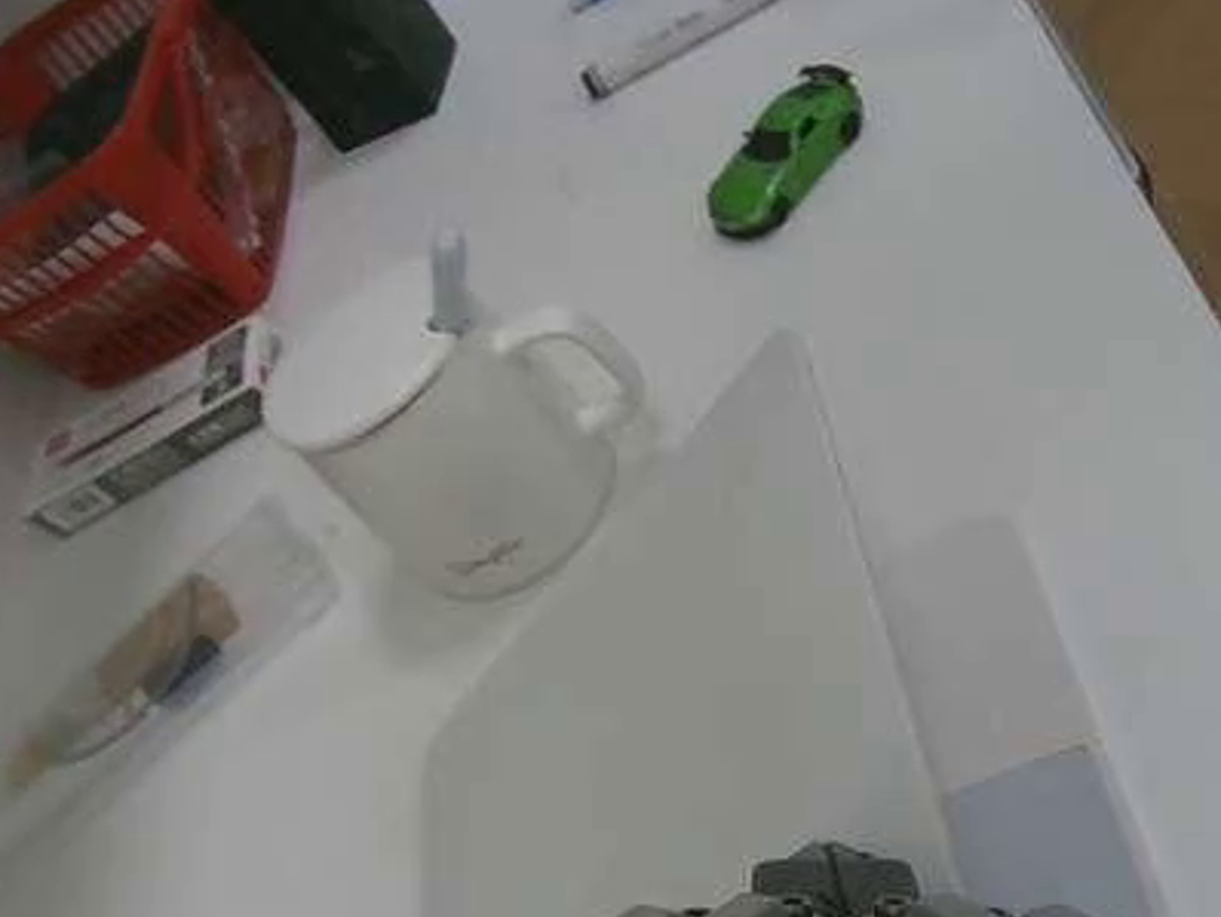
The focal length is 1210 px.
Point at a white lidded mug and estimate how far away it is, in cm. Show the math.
Location: (458, 449)
Edges: (354, 294), (587, 538)
Apparent span = sqrt((587 - 354)^2 + (538 - 294)^2) = 337 px
Actual span ≈ 11.7 cm
Distance = focal length * actual span / apparent span = 1210 * 11.7 / 337 = 42.0 cm
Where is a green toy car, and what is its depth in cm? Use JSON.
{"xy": [789, 151], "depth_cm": 49.2}
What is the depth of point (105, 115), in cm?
72.0
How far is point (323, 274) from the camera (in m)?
0.65
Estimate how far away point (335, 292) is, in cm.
63.2
